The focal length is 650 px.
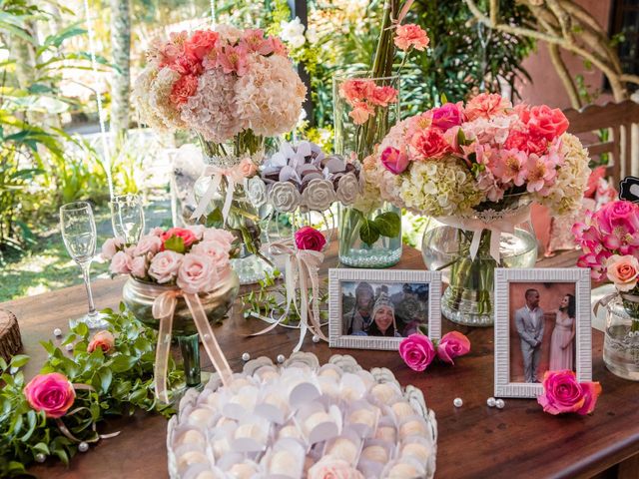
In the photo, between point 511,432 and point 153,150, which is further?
point 153,150

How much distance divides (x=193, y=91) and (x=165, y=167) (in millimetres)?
2951

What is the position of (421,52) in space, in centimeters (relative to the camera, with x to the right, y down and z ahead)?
(64, -117, 406)

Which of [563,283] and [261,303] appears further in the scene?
[261,303]

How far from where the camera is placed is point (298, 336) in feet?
4.60

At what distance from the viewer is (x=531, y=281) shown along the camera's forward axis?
44.6 inches

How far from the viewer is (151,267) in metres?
1.01

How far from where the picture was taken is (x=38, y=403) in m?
1.03

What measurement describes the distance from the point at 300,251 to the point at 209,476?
1.93ft

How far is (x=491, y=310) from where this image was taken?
1.39 meters

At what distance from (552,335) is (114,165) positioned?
3456 millimetres

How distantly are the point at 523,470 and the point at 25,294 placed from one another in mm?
3092

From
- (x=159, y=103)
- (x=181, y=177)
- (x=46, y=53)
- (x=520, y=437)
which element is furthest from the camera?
(x=46, y=53)

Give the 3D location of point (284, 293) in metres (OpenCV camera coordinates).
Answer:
(-0.08, 0.13, 1.54)

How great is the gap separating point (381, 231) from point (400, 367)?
0.38 m

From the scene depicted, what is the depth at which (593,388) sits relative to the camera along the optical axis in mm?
1094

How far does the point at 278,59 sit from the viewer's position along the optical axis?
4.72 feet

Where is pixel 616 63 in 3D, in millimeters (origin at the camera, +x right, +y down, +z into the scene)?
(1638, -972, 3580)

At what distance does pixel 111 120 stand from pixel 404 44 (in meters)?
3.06

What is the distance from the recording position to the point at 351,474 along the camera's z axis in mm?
793

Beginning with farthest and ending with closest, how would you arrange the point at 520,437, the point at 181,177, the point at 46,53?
1. the point at 46,53
2. the point at 181,177
3. the point at 520,437

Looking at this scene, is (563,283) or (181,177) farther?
(181,177)

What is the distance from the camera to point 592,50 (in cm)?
379
